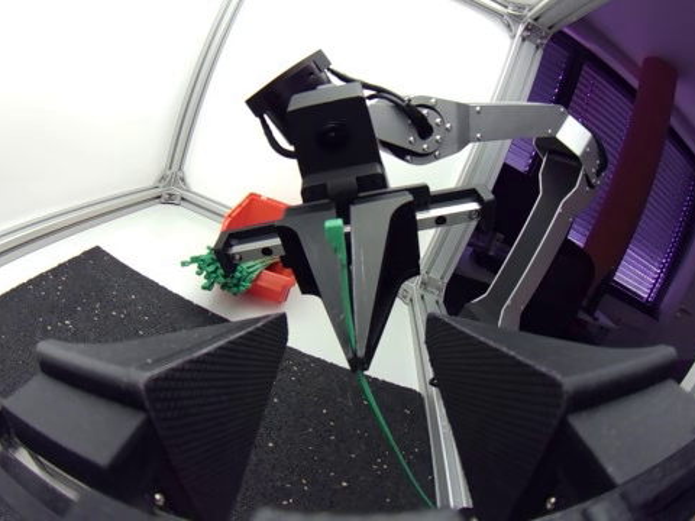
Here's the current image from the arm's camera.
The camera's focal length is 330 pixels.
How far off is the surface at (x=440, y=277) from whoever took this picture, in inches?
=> About 30.7 in from the camera.
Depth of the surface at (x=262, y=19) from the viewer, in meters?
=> It's 0.635 m away.
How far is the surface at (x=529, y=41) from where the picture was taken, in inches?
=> 22.1 in, roughly.
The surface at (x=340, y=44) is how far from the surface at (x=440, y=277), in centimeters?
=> I get 61.4 cm.
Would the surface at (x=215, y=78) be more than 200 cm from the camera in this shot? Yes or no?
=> No.
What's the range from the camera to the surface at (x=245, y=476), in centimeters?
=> Its depth is about 24.9 cm.
